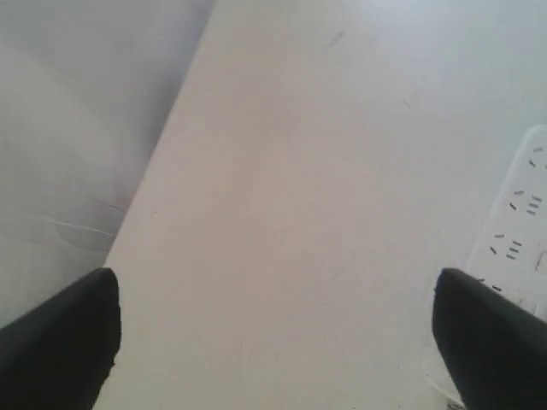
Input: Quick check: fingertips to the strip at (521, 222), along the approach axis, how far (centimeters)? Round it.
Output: The axial distance from the jaws to the strip at (521, 222) is 25 centimeters.
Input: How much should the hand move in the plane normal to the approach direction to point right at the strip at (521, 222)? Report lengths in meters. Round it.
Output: In gripper coordinates, pointing the fingers straight at the strip at (521, 222) calls for a shift of 0.23 meters to the right and 0.10 meters down.
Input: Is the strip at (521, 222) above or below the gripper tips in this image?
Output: The strip at (521, 222) appears above the gripper tips in the image.
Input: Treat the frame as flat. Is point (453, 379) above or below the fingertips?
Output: Point (453, 379) appears below the fingertips in the frame.
